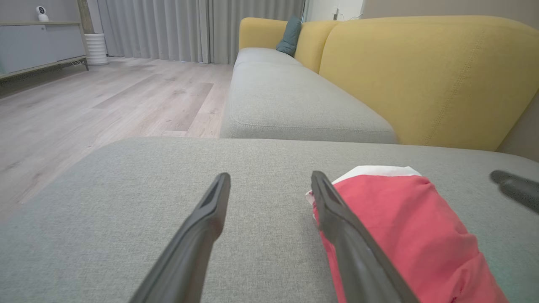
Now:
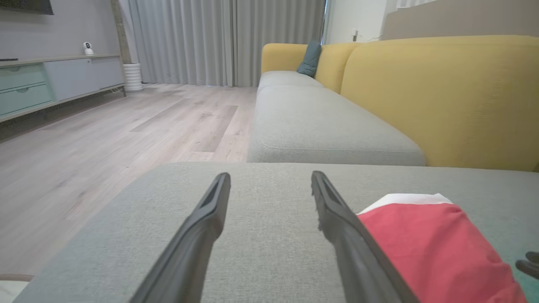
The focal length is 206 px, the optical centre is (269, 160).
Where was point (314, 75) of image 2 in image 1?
[293, 54]
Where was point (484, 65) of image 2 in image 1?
[459, 44]
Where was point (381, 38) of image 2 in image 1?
[361, 17]
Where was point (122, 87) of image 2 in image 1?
[84, 60]
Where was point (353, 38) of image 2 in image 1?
[334, 16]
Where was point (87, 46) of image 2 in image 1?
[41, 11]
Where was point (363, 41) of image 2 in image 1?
[343, 19]
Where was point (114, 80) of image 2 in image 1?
[74, 51]
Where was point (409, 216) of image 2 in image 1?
[379, 188]
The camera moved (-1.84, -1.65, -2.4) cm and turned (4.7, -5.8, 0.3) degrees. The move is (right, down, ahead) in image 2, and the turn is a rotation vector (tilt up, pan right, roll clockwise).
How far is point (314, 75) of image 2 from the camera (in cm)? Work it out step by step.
In image 1: (293, 54)
Lens distortion: small
Without the rotation = (293, 54) rotated by (-4.7, 5.8, -0.3) degrees = (313, 73)
Shift in y = 73 - 75 = -2 px, too small to triangulate
Depth by eye ~ 228.8 cm
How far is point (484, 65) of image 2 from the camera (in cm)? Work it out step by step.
In image 1: (459, 44)
Lens distortion: too large to triangulate
Depth by eye ~ 51.3 cm
